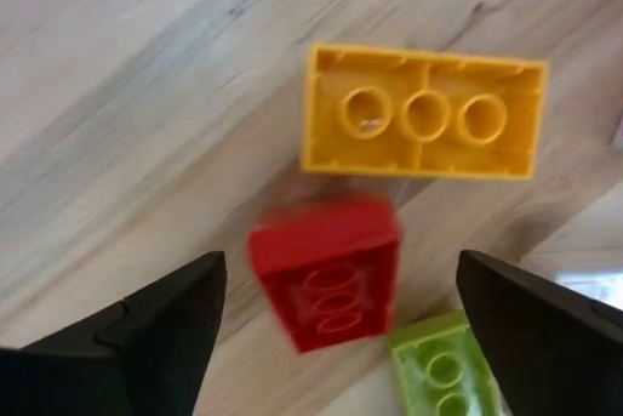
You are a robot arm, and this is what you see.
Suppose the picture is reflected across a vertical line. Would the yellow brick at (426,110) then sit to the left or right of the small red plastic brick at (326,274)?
left

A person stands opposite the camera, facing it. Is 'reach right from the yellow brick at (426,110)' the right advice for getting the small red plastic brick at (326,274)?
yes

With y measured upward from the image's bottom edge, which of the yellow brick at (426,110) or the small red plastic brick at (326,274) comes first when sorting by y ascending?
the small red plastic brick

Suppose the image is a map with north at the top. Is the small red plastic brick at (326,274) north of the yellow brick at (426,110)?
no

